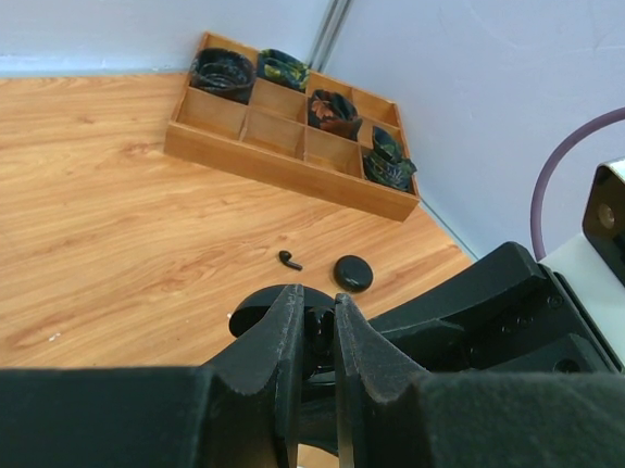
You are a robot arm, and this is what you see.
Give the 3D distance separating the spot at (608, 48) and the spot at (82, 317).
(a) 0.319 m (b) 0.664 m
(b)
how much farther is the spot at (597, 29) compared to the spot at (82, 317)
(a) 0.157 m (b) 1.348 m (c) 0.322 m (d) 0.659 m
(a)
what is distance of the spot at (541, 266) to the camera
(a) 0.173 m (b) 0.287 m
(a)
